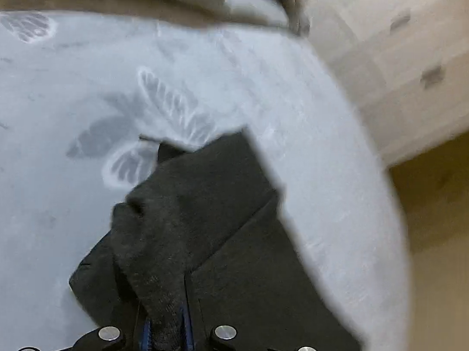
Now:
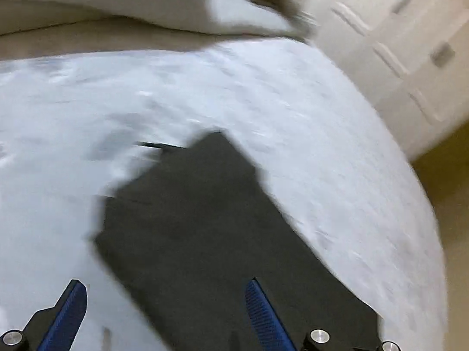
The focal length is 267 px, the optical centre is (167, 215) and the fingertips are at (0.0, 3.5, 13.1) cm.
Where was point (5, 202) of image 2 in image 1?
out of view
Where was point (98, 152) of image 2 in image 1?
[82, 146]
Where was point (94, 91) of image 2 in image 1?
[81, 60]
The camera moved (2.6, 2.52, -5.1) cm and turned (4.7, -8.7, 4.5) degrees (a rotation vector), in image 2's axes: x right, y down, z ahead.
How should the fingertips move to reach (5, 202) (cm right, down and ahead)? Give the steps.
Match in image 1: out of view, so can't triangulate
Depth ≈ 15.4 cm
Right of the camera ≈ -10.7 cm
Down from the camera ≈ -0.9 cm
Offset = (right, down, depth) − fingertips = (-10.7, -0.9, 15.4) − (0.0, 3.5, 13.1) = (-10.7, -4.4, 2.3) cm
Would the fingertips close on that exact spot? no
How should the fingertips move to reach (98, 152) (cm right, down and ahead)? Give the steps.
Match in image 1: (82, 146)
Lens distortion: small
With the camera's turn undone = (82, 146) rotated by (-4.7, 8.7, -4.5) degrees = (122, 176)
Disparity in x = 122 − 98 = 24 px
Pixels from centre = 122 − 167 = -45 px
Depth = (focal length × move right − pixels from centre × move ahead) / disparity = (267 × 2.6 − (-45) × (-5.1)) / 24 = (694.2 − 229.5) / 24 = 464.7 / 24 = 19.4 cm
Right of the camera ≈ -5.2 cm
Down from the camera ≈ -4.8 cm
Offset = (right, down, depth) − fingertips = (-5.2, -4.8, 19.4) − (0.0, 3.5, 13.1) = (-5.2, -8.3, 6.3) cm
Would the fingertips close on that exact spot? no
